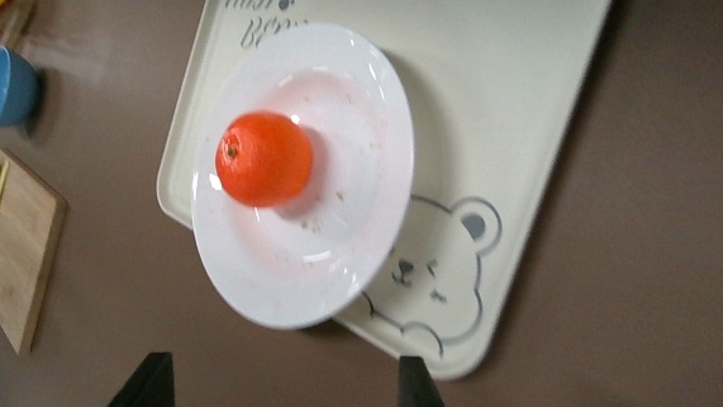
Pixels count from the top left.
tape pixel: not in this picture
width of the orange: 7.3 cm
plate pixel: (x=356, y=259)
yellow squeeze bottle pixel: not visible
